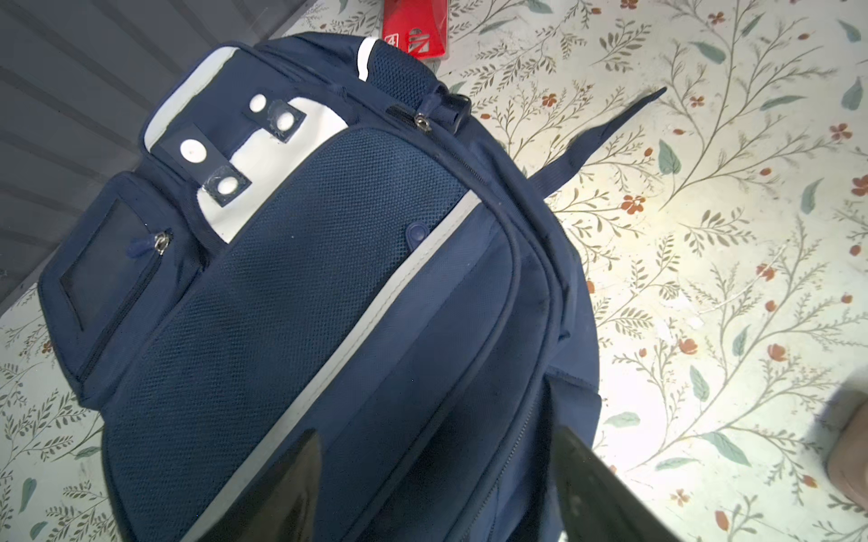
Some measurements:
Q: Need to align with the zip at <164, 238>: what's my horizontal and vertical correction in cm? No need to be exact.
A: 18 cm to the left, 1 cm up
Q: sideways move needed to align with the bag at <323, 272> in cm? No need to be exact.
A: 6 cm to the left
Q: To center the gripper on the navy strap at <559, 172>, go left or right?
A: right
Q: Along the direction of approach, how far does the zip at <164, 238> lie ahead of the tips in cm? No need to be exact.
A: 14 cm
Q: How far away along the pointing direction is the bag from the gripper fingertips in cm? No need to be exact.
A: 10 cm
